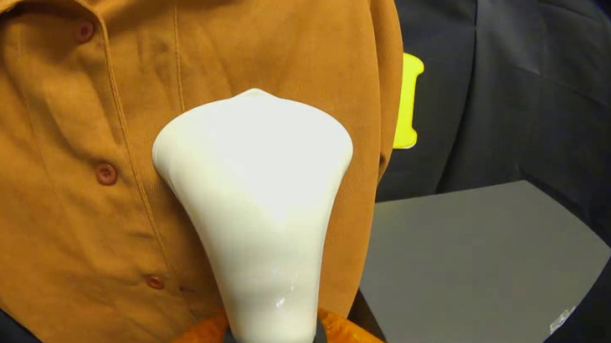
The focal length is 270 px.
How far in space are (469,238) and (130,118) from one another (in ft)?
1.226

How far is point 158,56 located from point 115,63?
0.084 feet

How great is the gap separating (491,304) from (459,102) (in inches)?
33.19

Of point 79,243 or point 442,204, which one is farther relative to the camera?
point 442,204

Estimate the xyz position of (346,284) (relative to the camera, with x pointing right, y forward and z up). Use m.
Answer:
(0.037, 0.216, -0.111)

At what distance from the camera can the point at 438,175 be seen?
0.963 metres

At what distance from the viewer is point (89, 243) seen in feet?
0.444

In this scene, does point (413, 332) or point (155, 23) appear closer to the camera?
point (155, 23)

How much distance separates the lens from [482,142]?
85.2 cm

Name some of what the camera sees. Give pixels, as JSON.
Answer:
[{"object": "steamer", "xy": [254, 218]}]

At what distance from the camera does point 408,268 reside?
0.250m

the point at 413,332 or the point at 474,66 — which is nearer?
the point at 413,332

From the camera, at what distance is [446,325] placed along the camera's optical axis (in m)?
0.182

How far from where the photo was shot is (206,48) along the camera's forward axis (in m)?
0.122

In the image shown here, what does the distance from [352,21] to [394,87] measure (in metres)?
0.063

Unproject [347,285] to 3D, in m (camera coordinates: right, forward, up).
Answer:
(0.039, 0.216, -0.112)

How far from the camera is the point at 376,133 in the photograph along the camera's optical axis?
6.95 inches

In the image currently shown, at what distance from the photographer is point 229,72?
13.2cm
